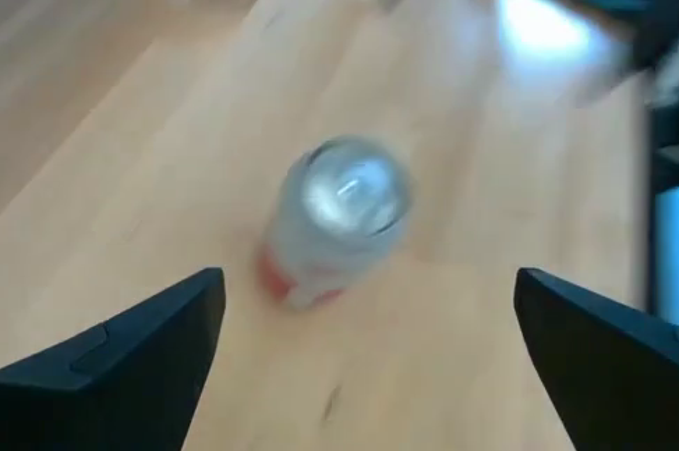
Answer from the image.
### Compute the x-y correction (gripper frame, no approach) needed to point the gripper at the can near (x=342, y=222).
left by 2 mm; down by 25 mm

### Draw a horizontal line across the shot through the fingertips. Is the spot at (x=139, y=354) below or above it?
below

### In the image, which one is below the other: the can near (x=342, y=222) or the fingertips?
the fingertips

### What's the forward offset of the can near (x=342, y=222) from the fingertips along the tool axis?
approx. 106 mm

